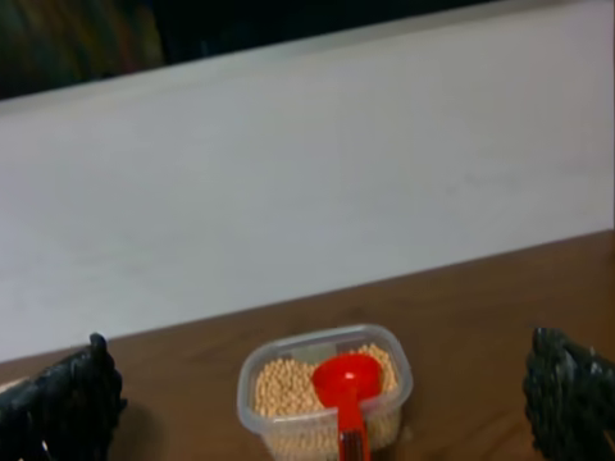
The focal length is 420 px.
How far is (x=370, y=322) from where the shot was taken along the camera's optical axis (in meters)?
0.58

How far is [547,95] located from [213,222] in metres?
0.54

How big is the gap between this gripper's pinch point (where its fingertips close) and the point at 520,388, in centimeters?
40.8

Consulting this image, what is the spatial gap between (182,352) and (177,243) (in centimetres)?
15.8

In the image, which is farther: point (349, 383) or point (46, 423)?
point (349, 383)

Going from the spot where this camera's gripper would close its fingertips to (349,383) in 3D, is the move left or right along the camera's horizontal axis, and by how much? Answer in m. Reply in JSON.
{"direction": "right", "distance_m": 0.039}

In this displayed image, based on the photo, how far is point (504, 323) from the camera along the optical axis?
51.9 centimetres

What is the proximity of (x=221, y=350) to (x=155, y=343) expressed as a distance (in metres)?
0.12

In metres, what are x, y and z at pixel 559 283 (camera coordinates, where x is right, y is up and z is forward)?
(0.353, -0.075, 0.576)

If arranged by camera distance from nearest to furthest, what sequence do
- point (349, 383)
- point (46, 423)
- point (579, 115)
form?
point (46, 423), point (349, 383), point (579, 115)

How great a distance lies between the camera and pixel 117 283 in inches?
24.98

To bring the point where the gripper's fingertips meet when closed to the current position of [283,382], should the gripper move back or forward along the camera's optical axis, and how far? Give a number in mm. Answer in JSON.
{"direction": "forward", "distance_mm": 324}

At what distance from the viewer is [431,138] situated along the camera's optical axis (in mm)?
619

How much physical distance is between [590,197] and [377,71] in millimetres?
420

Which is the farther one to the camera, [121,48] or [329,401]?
[121,48]

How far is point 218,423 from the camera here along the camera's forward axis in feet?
1.49

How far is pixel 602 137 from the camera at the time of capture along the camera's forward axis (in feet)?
2.13

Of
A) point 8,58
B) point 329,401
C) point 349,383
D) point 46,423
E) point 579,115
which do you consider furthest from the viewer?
point 579,115

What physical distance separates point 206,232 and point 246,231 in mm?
59

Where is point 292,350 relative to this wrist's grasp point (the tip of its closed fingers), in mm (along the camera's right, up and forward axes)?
(-17, -93, 348)

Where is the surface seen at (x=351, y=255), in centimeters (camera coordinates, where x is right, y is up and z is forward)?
(7.0, -4.0, 66.4)

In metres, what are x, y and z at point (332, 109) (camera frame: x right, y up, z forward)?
(0.036, 0.172, 0.591)

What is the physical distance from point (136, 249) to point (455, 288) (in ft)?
1.57

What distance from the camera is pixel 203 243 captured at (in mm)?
630

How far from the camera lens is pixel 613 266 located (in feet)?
1.93

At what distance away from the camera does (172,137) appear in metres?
0.58

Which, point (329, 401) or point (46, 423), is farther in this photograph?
point (329, 401)
